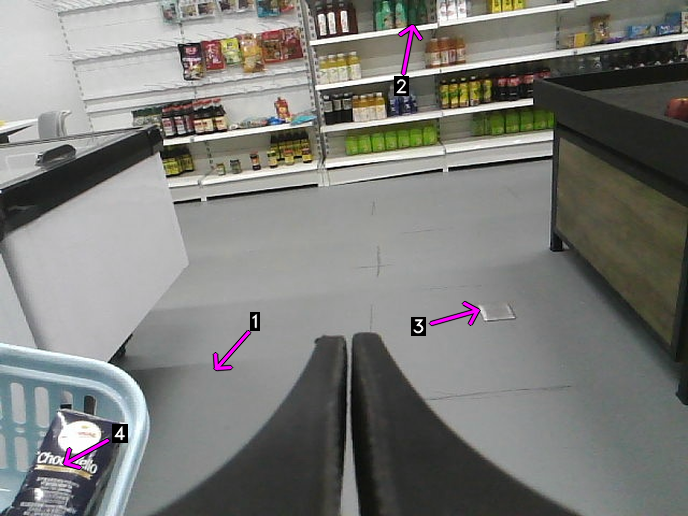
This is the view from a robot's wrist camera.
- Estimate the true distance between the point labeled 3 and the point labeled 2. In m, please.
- about 2.43 m
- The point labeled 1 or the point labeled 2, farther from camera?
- the point labeled 2
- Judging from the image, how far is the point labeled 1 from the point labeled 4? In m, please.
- about 1.64 m
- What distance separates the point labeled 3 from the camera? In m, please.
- about 2.03 m
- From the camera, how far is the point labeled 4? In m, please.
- about 0.31 m
